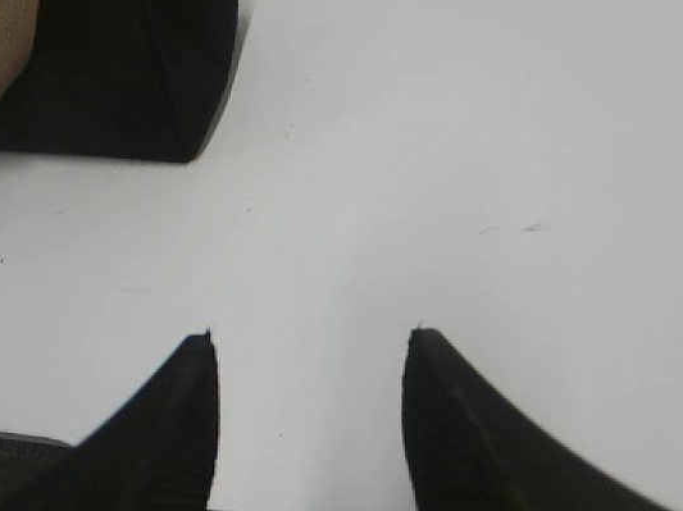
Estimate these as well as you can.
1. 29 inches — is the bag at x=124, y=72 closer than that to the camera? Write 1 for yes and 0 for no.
1
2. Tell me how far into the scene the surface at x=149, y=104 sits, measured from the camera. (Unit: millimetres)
365 millimetres
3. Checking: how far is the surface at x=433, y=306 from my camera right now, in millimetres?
354 millimetres
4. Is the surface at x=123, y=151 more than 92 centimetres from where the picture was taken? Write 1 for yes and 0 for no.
0
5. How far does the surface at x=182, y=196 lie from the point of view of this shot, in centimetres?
39.2 centimetres
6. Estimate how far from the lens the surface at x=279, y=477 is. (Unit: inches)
12.1 inches
